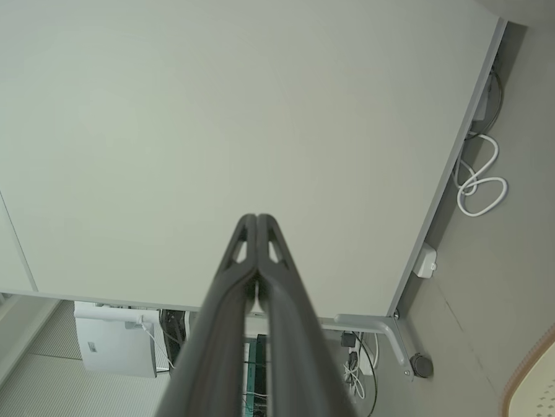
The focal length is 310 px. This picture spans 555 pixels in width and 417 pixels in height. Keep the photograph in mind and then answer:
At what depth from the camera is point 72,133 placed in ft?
2.23

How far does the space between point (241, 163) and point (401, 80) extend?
0.39m

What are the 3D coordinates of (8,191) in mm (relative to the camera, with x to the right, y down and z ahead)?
(-720, -46, 750)

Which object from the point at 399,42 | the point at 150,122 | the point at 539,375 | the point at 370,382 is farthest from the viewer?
the point at 370,382

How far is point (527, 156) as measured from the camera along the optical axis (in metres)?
0.62

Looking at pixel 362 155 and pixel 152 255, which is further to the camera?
pixel 152 255

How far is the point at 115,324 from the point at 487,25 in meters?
1.45

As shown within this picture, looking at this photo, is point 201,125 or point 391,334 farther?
point 391,334

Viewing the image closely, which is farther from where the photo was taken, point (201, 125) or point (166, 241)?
point (166, 241)

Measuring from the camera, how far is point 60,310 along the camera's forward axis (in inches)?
113.90

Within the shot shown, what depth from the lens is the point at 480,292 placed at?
2.369ft

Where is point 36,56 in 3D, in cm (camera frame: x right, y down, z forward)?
(-50.9, -32.1, 59.3)

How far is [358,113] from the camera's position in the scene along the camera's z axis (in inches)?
26.91

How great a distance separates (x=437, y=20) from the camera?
597mm

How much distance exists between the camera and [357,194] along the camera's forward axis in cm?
79.0

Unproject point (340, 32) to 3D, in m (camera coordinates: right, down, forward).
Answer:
(0.124, -0.348, 0.602)

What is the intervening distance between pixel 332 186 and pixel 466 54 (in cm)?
39.0

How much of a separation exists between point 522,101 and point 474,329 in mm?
516

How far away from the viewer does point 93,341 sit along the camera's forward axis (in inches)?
47.62

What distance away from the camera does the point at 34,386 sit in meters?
2.44

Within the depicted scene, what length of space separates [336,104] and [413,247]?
1.551 ft

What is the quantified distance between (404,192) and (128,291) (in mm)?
879

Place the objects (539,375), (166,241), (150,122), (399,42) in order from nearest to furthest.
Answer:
(539,375), (399,42), (150,122), (166,241)
